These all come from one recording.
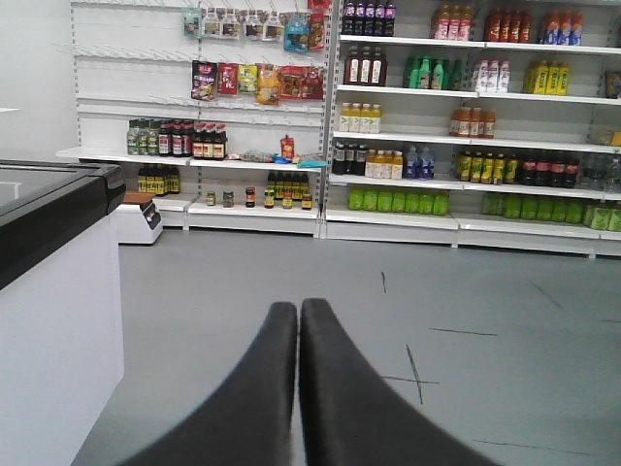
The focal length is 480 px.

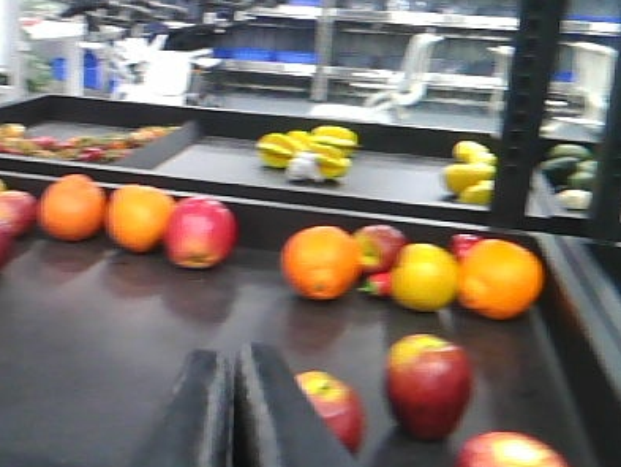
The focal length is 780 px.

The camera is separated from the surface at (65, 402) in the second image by 2 ft.
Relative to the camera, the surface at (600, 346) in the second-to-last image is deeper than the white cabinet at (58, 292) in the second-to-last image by 4 ft.
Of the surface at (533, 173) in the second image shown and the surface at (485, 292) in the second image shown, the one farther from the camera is the surface at (533, 173) in the second image shown.
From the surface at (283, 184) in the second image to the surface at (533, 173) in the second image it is 2 ft.
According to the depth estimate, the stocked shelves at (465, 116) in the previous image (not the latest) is 11 ft from the camera.
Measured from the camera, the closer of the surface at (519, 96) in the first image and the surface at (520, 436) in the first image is the surface at (520, 436) in the first image.
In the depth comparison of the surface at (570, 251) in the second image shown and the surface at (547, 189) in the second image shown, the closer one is the surface at (570, 251) in the second image shown.
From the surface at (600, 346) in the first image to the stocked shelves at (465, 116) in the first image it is 5 ft.
